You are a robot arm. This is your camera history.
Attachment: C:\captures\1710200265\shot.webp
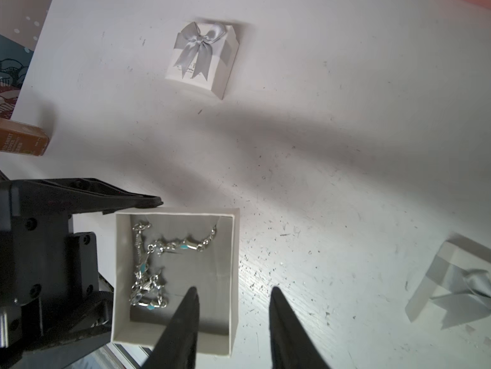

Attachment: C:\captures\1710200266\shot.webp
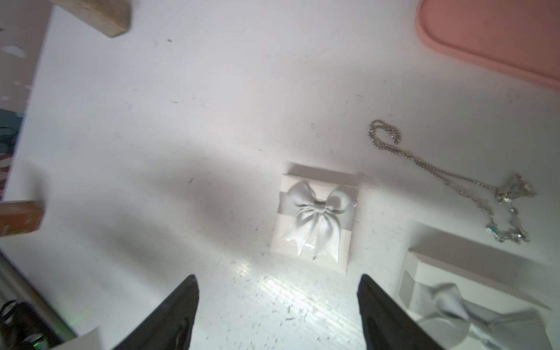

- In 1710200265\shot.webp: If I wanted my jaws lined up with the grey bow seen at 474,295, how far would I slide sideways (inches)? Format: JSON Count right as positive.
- {"right_in": 7.6}
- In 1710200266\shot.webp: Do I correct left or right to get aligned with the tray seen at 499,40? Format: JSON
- {"value": "right"}
